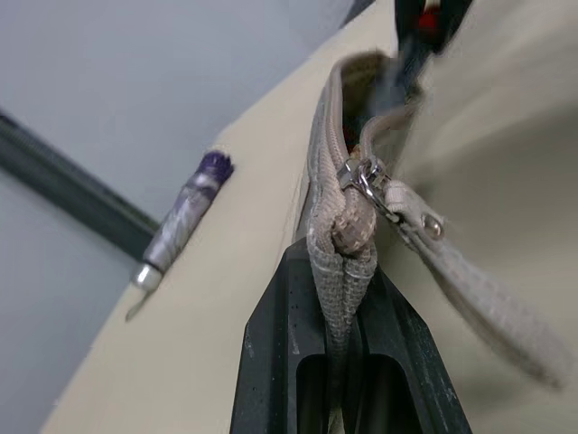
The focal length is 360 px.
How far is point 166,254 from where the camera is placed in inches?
18.06

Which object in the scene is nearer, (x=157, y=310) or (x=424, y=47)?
(x=424, y=47)

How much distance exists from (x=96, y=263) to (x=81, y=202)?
0.480ft

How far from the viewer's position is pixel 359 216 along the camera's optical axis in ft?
0.215

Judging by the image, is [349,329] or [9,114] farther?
[9,114]

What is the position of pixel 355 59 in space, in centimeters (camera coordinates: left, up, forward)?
(-2.7, 6.7, 14.7)

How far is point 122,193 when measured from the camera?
2.811 ft

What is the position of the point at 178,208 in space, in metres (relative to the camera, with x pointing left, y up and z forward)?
(0.154, 0.015, 0.488)

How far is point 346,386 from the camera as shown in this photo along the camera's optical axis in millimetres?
65

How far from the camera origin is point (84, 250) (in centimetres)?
82.0

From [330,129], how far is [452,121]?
6.88 inches

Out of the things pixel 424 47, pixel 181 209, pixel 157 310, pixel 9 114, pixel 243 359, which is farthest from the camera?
pixel 9 114

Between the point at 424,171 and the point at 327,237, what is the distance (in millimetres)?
179

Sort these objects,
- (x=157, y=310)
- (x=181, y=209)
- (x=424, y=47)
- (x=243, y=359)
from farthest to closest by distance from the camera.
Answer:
1. (x=181, y=209)
2. (x=157, y=310)
3. (x=424, y=47)
4. (x=243, y=359)

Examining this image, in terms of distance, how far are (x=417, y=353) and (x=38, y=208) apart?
0.941m

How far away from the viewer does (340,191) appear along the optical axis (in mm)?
71

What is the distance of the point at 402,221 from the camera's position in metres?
0.064

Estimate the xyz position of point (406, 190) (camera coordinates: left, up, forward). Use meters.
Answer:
(-0.022, 0.005, 0.067)

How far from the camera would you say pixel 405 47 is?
164mm

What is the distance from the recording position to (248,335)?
0.206 ft

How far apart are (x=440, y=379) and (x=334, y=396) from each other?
0.064 ft

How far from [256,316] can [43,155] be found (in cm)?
87.0

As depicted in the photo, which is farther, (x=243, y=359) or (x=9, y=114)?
(x=9, y=114)
